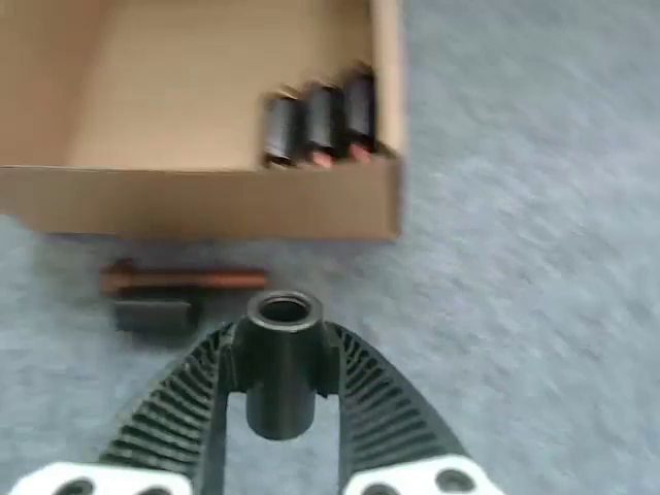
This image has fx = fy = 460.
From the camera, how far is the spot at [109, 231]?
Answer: 22 cm
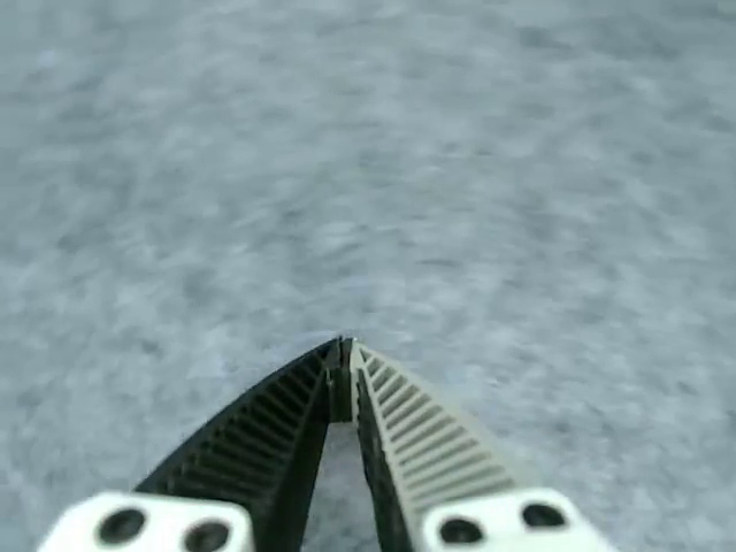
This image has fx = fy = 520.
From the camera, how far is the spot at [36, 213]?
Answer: 12 cm
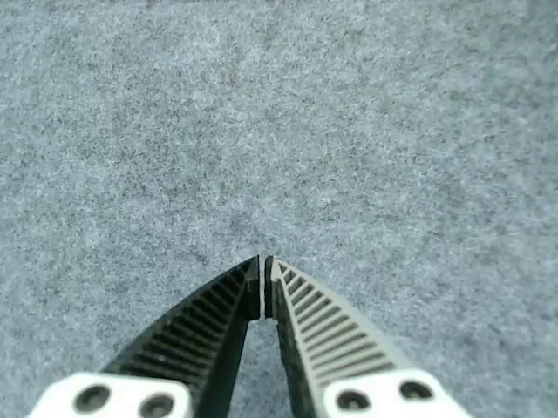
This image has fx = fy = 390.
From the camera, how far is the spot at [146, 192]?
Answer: 16 cm
